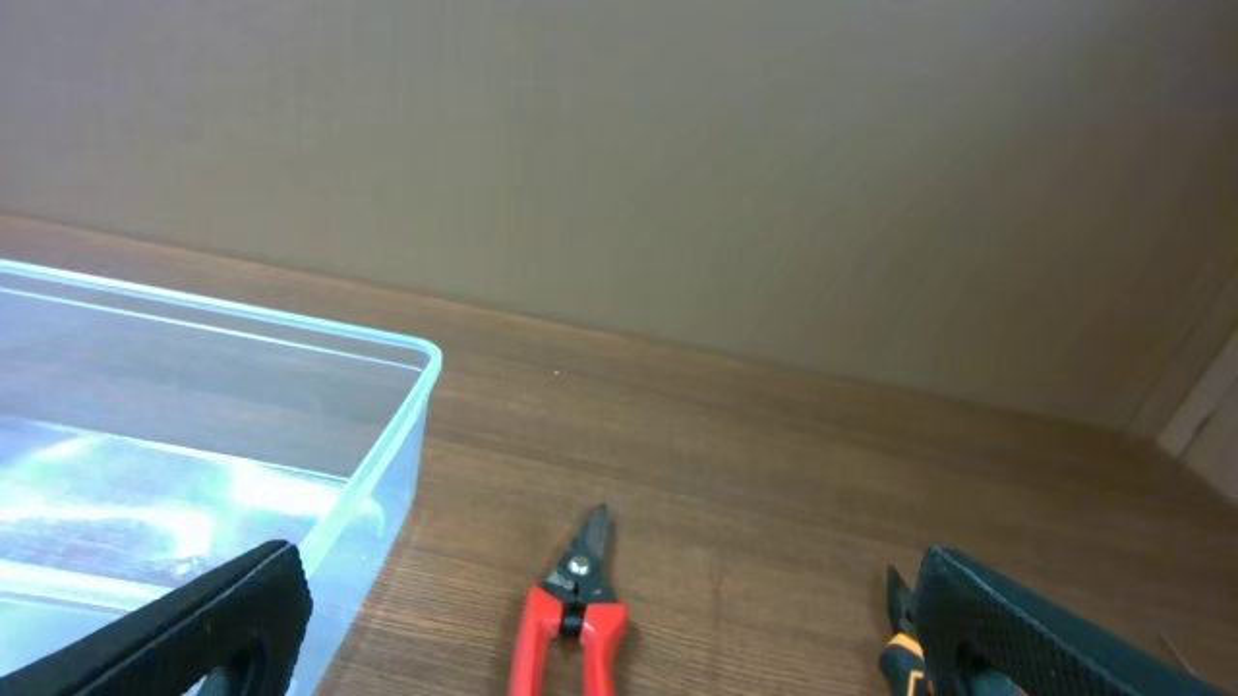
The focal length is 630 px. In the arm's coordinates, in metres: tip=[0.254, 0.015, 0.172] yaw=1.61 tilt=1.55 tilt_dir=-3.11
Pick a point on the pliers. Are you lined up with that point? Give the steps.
Pliers: at (573, 608)
Spot straight below the gripper: below the image
Offset right in the image ≈ 0.012 m
Offset up in the image ≈ 0.152 m
Image right, in the arm's axes = (cos(yaw), sin(yaw)) = (cos(1.61), sin(1.61)) = (-0.039, 0.999)
Image up, in the arm's axes = (-sin(yaw), cos(yaw)) = (-0.999, -0.039)
Move = offset right × image right + offset up × image up = 0.012 × (-0.039, 0.999) + 0.152 × (-0.999, -0.039) = (-0.152, 0.006) m
Goal = tip + move = (0.254, 0.015) + (-0.152, 0.006) = (0.102, 0.021) m
Length of the move = √((-0.152)² + 0.006²) = 0.152 m
Lined up (within 0.02 m)? 0.152 ≥ 0.02, so no
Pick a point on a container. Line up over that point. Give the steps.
Container: at (213, 418)
Spot straight below the gripper: below the image
Offset right in the image ≈ -0.207 m
Offset up in the image ≈ 0.235 m
Image right, in the arm's axes = (cos(yaw), sin(yaw)) = (cos(1.61), sin(1.61)) = (-0.039, 0.999)
Image up, in the arm's axes = (-sin(yaw), cos(yaw)) = (-0.999, -0.039)
Move = offset right × image right + offset up × image up = -0.207 × (-0.039, 0.999) + 0.235 × (-0.999, -0.039) = (-0.227, -0.216) m
Goal = tip + move = (0.254, 0.015) + (-0.227, -0.216) = (0.027, -0.201) m
Length of the move = √((-0.227)² + (-0.216)²) = 0.313 m
Lined up already (within 0.02 m)? 0.313 ≥ 0.02, so no
